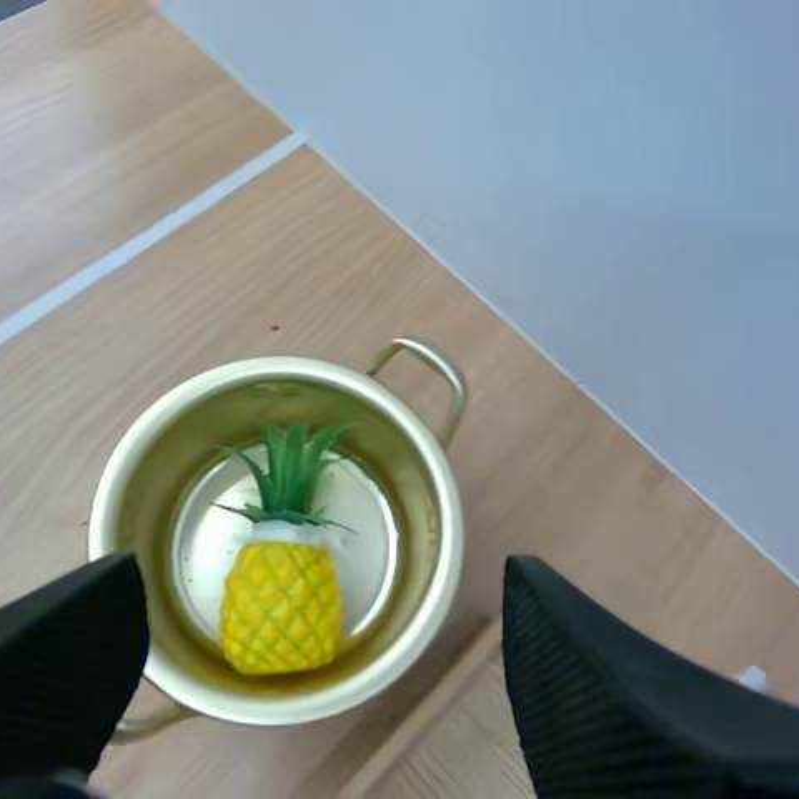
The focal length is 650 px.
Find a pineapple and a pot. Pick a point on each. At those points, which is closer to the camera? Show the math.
Pineapple: pixel (280, 616), depth ≈ 28.6 cm
Pot: pixel (165, 478), depth ≈ 32.3 cm
Compare the depths: 28.6 < 32.3
Closer to the camera: pineapple
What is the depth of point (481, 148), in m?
0.333
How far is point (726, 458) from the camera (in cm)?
35.3
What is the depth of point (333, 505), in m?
0.356
